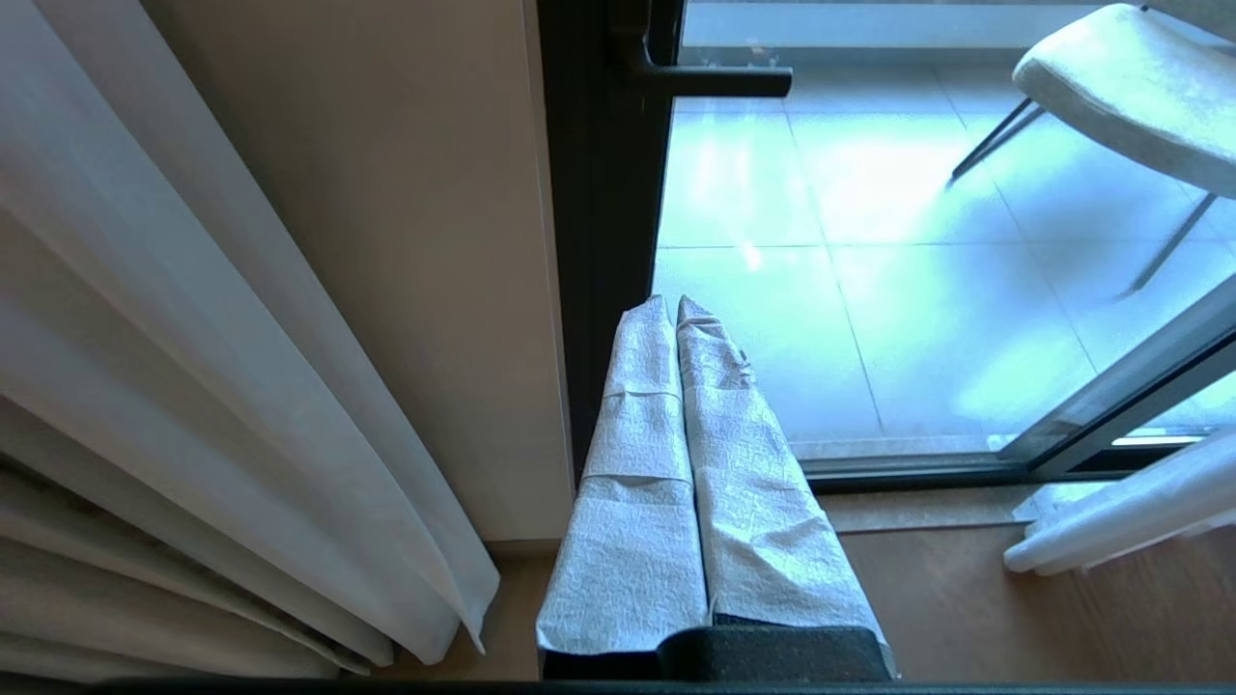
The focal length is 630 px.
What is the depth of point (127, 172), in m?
0.312
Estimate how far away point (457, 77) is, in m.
0.394
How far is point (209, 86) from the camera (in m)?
0.381
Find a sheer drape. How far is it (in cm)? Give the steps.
Position in the image: (199, 408)
Opposite edges: (19, 460), (312, 273)
Apparent span = sqrt((312 - 19)^2 + (460 - 273)^2) = 348 px
True span ≈ 26.8 cm
Depth = focal length * true span / apparent span = 630 * 26.8 / 348 = 48.5 cm
